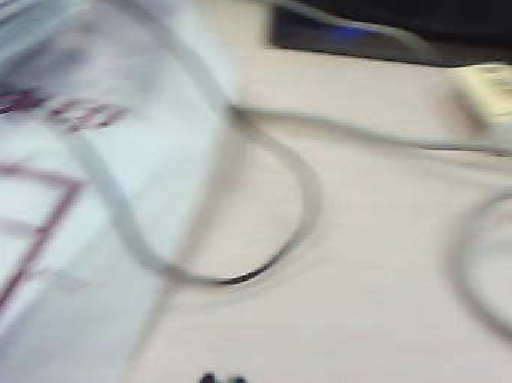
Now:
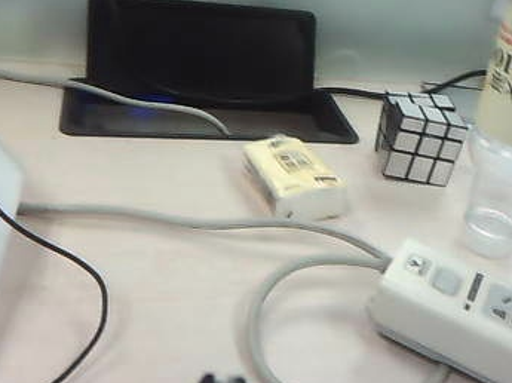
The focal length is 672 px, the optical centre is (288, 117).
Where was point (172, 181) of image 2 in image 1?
[376, 100]
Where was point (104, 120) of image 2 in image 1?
[308, 38]
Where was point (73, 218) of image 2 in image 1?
[275, 123]
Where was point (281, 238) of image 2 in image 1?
[491, 167]
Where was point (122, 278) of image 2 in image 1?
[325, 183]
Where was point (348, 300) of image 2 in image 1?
out of view
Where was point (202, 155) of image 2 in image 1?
[406, 78]
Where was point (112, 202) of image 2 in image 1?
[315, 112]
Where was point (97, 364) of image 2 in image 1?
[300, 259]
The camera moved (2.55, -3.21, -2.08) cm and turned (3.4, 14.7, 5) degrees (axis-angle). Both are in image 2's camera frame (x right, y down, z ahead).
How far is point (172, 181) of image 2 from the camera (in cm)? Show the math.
Match in image 1: (376, 100)
Lens distortion: small
Corrected for the turn = (376, 100) rotated by (-3.4, -14.7, -5) degrees = (203, 140)
Shift in y = 140 - 181 = -41 px
Pixels from centre = 140 - 117 = 23 px
Depth = (focal length * move down - pixels from centre * move ahead) / shift = (672 * (-3.21) - 23 * (-2.08)) / (-41) = (-2157.12 - (-47.84)) / (-41) = -2109.28 / (-41) = 51.4 cm
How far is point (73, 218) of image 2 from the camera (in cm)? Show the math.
Match in image 1: (275, 123)
Lens distortion: small
Corrected for the turn = (275, 123) rotated by (-3.4, -14.7, -5) degrees = (100, 173)
Shift in y = 173 - 218 = -45 px
Pixels from centre = 173 - 117 = 56 px
Depth = (focal length * move down - pixels from centre * move ahead) / shift = (672 * (-3.21) - 56 * (-2.08)) / (-45) = (-2157.12 - (-116.48)) / (-45) = -2040.64 / (-45) = 45.3 cm
